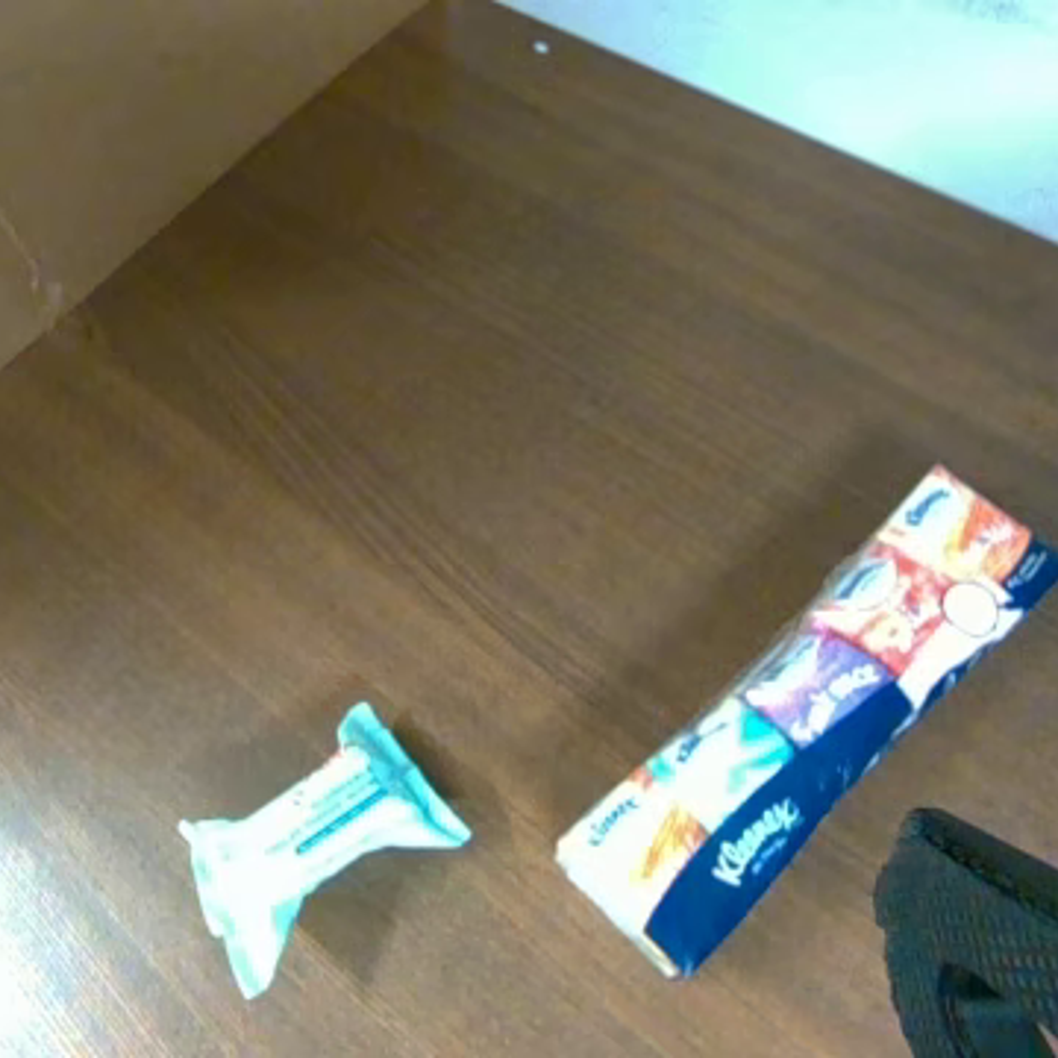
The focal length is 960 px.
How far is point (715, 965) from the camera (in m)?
0.43
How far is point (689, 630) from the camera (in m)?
0.50
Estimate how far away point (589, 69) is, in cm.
70.6
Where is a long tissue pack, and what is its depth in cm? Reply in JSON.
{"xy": [674, 850], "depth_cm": 40.2}
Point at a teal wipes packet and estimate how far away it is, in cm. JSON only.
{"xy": [362, 806], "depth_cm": 43.7}
